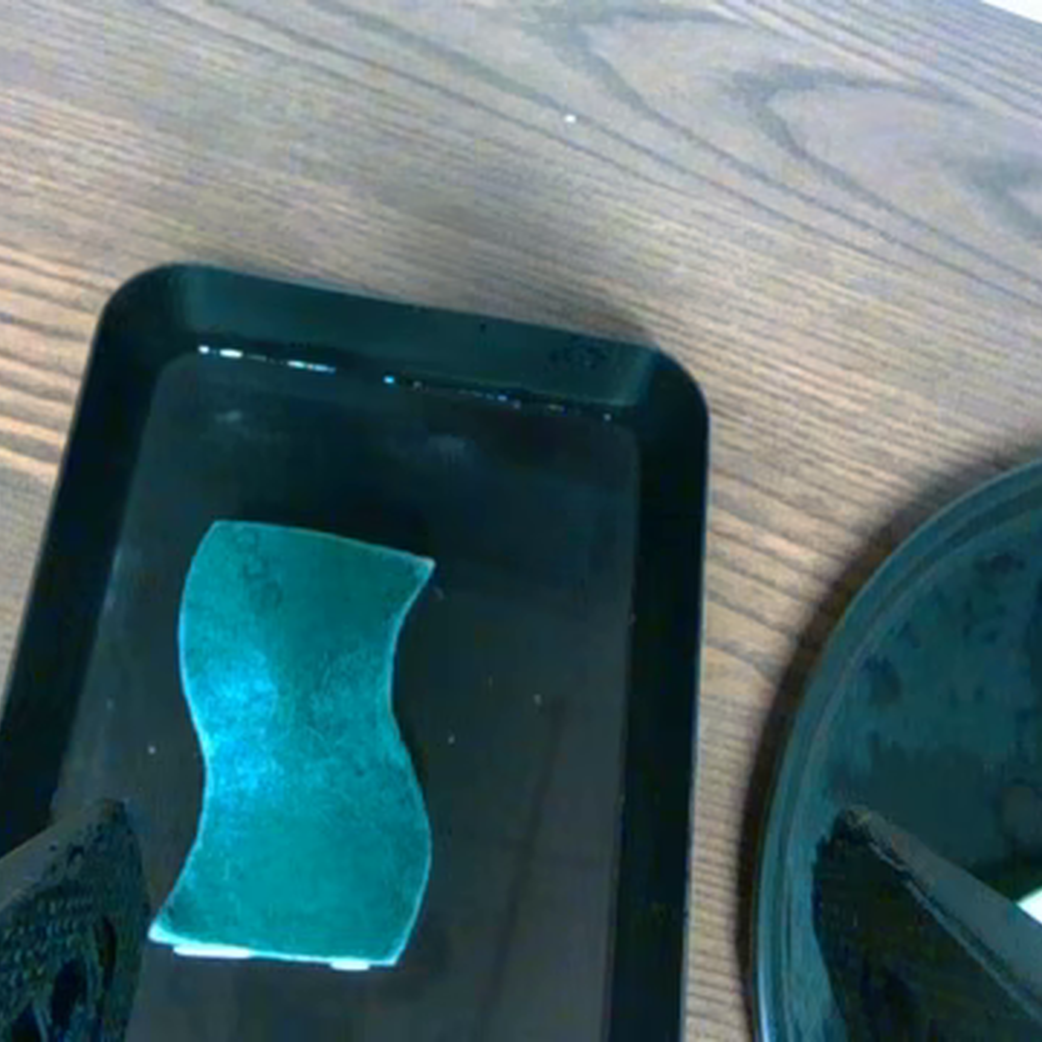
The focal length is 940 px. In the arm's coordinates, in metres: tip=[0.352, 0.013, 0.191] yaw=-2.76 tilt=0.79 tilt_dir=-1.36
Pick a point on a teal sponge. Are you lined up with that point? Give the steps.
Teal sponge: pixel (305, 872)
Where the gripper would land, going straight down: (365, 840)
Offset right in the image ≈ -0.015 m
Offset up in the image ≈ -0.008 m
Image right, in the arm's axes = (cos(yaw), sin(yaw)) = (cos(-2.76), sin(-2.76)) = (-0.928, -0.372)
Image up, in the arm's axes = (-sin(yaw), cos(yaw)) = (0.372, -0.928)
Move = offset right × image right + offset up × image up = -0.015 × (-0.928, -0.372) + (-0.008) × (0.372, -0.928) = (0.011, 0.013) m
Target = tip + move = (0.352, 0.013) + (0.011, 0.013) = (0.363, 0.026) m
Length of the move = √(0.011² + 0.013²) = 0.017 m
Lined up (within 0.02 m)? 0.017 < 0.02, so yes
